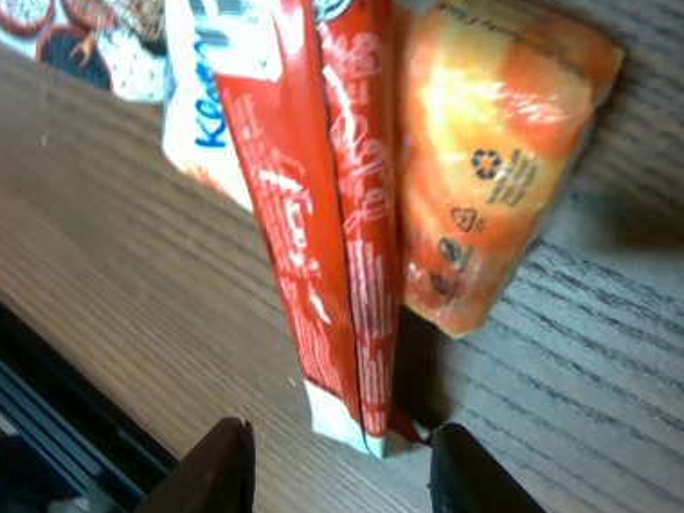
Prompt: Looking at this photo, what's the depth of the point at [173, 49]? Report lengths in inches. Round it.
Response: 4 in

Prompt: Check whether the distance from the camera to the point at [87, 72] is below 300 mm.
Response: Yes

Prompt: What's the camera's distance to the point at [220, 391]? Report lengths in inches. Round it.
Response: 8 in

